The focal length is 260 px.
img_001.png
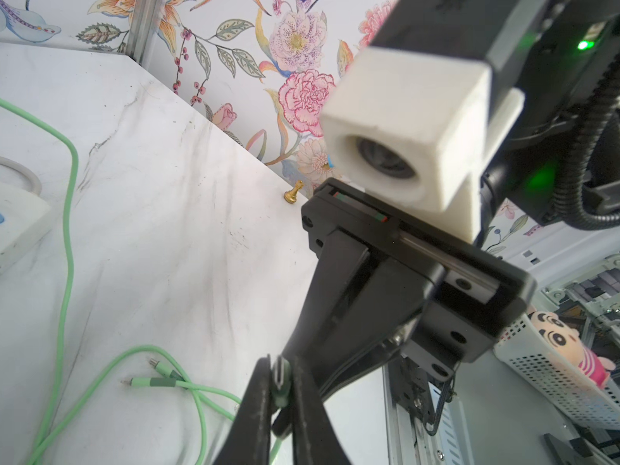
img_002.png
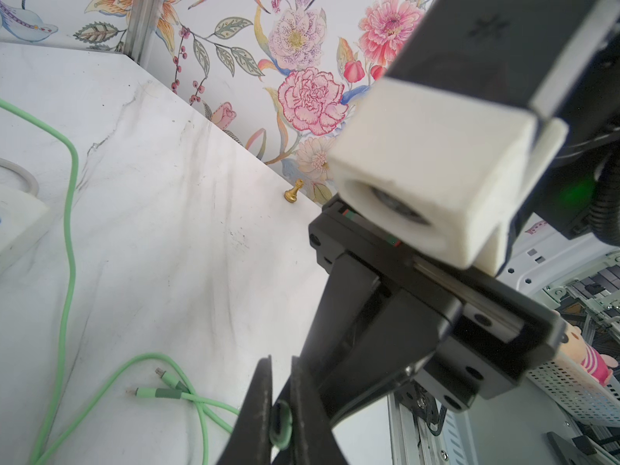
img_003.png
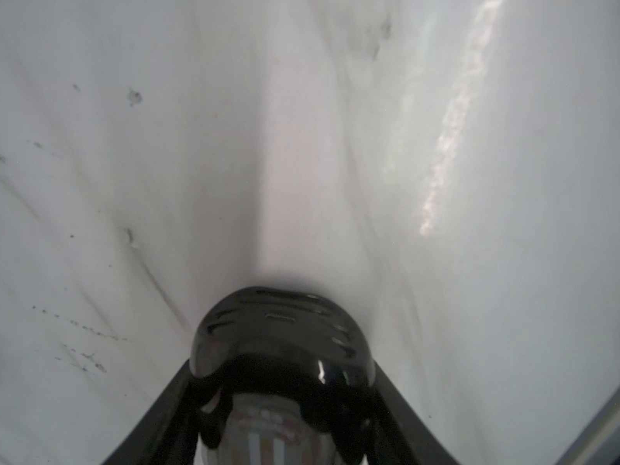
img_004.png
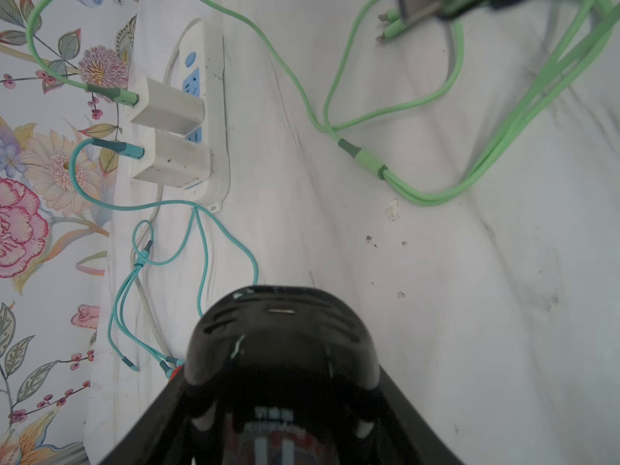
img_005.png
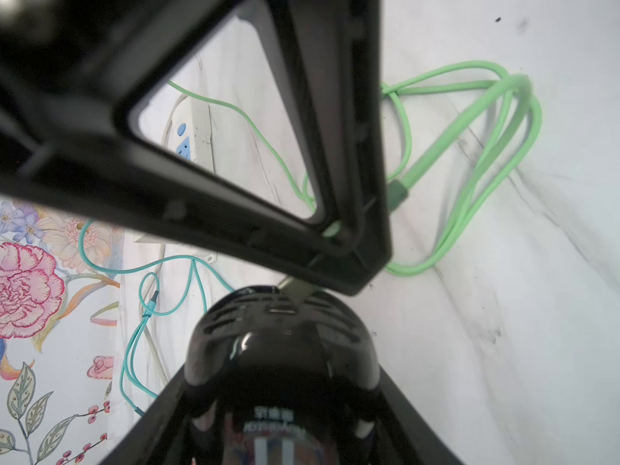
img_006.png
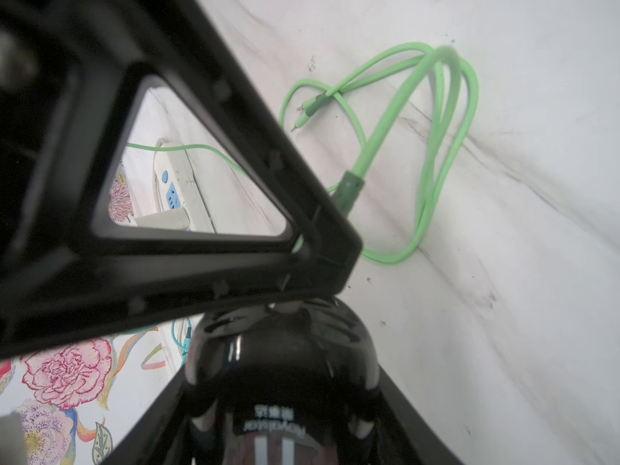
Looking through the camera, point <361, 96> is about 0.179 metres away.
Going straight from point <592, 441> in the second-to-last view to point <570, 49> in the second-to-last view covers 0.171 metres.
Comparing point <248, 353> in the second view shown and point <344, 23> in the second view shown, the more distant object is point <344, 23> in the second view shown.
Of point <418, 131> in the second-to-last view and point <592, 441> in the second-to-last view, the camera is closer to point <592, 441> in the second-to-last view.
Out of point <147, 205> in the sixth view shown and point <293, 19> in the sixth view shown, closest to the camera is point <293, 19> in the sixth view shown.
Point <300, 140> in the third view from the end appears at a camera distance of 0.226 metres.
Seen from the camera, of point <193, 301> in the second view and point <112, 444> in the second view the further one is point <193, 301> in the second view.
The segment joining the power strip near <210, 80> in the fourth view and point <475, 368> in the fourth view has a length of 0.320 metres.
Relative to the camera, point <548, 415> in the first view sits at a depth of 0.633 metres.
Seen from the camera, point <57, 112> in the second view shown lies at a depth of 0.309 metres.
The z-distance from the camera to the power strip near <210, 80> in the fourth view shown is 0.270 metres.
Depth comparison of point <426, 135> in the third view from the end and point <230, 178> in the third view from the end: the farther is point <230, 178> in the third view from the end.
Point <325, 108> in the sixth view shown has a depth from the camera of 0.197 metres.
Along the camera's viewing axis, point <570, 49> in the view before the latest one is 0.141 metres out.
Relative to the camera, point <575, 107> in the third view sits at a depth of 0.068 metres.
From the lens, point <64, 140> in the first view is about 0.290 metres away.
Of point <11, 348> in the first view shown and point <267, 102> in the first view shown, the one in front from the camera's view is point <11, 348> in the first view shown.
